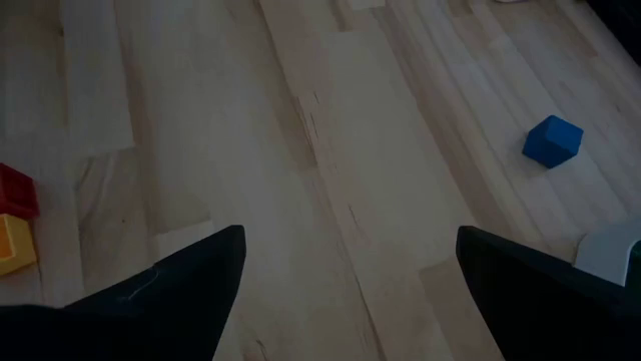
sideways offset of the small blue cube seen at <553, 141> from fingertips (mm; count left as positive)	-183
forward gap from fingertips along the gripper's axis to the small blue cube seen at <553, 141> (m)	0.17
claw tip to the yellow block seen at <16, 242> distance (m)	0.24
